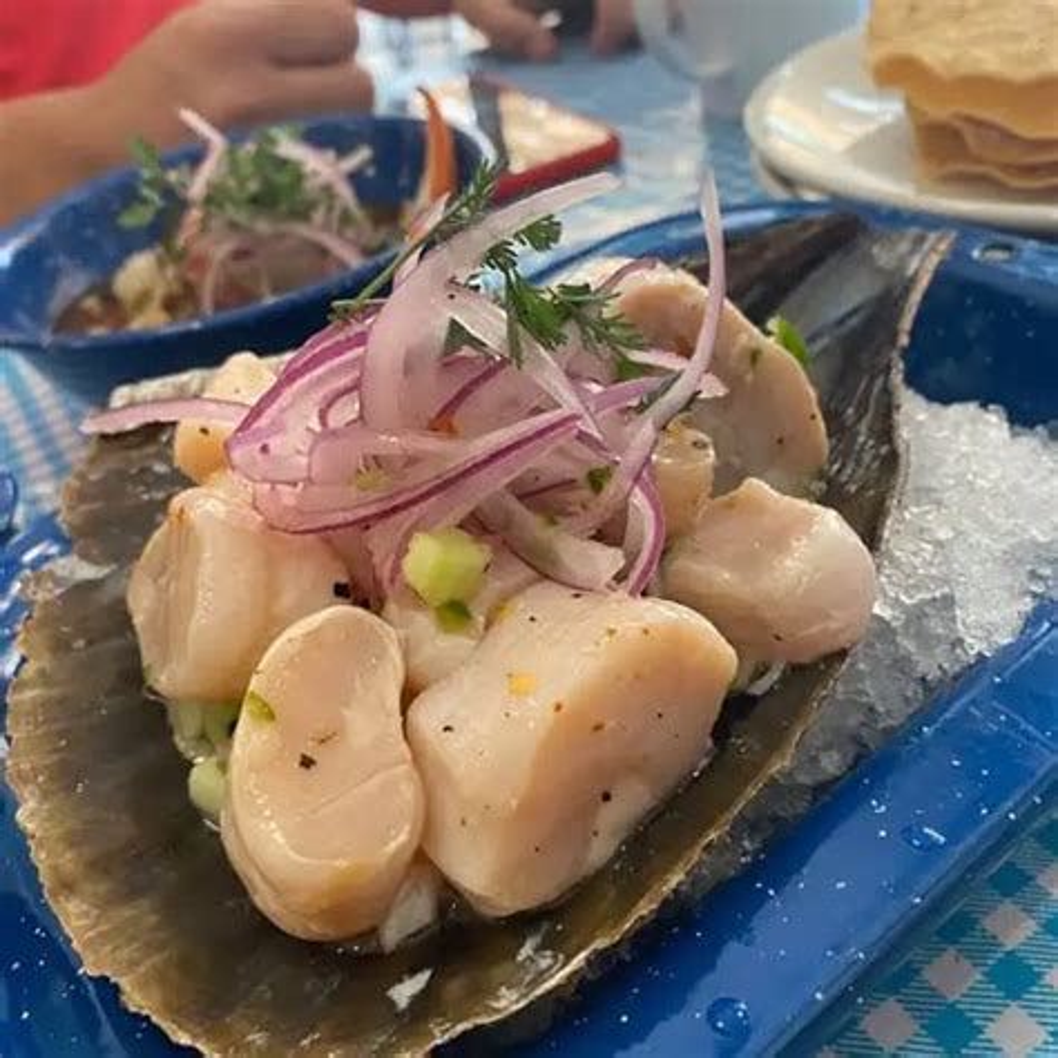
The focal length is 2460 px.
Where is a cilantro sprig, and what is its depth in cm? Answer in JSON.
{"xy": [518, 289], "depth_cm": 32.9}
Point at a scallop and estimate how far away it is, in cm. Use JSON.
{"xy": [324, 780], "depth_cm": 31.0}
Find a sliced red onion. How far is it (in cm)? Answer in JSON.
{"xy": [434, 483], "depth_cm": 32.8}
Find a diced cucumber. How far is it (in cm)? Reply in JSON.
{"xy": [445, 565], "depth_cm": 32.2}
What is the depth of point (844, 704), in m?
0.341
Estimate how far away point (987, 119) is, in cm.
48.3
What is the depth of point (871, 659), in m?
0.347
